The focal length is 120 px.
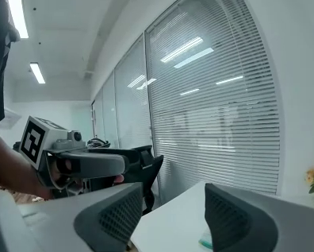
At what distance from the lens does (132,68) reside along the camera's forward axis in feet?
5.470

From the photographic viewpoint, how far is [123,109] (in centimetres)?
197.7

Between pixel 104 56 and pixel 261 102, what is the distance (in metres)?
3.596

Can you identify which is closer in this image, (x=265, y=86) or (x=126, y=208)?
(x=126, y=208)

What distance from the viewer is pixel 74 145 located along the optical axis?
7.79 inches

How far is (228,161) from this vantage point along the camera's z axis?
69.1 cm

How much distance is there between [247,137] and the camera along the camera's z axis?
58.5cm

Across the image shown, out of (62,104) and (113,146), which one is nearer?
(113,146)

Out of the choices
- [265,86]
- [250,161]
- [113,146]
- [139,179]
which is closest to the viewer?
[265,86]

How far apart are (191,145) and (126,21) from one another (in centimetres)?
237.8

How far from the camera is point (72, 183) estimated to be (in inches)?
6.81

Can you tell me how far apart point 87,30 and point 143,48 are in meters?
2.287

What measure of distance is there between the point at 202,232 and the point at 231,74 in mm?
847

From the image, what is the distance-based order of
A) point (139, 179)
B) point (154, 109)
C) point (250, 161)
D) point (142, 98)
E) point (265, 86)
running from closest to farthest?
1. point (265, 86)
2. point (250, 161)
3. point (139, 179)
4. point (154, 109)
5. point (142, 98)

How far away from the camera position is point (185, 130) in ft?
3.181

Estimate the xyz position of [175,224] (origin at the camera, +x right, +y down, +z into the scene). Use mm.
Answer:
(74, 451, 464)

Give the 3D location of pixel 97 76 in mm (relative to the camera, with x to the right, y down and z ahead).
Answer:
(-1976, -1575, 3612)

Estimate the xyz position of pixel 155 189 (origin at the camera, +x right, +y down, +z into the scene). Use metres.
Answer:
(-0.028, 0.788, 1.405)

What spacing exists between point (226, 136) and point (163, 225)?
0.617 metres

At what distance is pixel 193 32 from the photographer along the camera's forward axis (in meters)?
0.802

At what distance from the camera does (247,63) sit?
0.530 m

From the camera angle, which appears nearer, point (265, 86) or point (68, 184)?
point (68, 184)

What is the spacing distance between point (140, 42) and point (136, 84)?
595 mm
